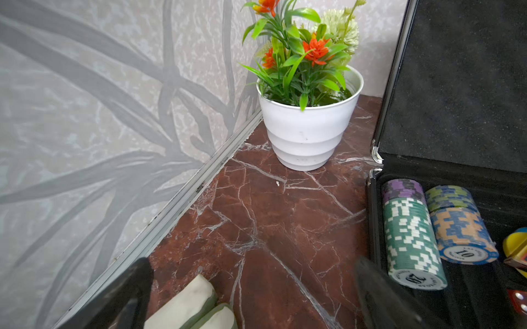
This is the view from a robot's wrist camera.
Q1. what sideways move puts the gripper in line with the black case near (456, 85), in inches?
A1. 8.1 right

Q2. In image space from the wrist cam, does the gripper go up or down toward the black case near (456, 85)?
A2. up

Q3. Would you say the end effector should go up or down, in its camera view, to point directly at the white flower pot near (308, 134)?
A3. up

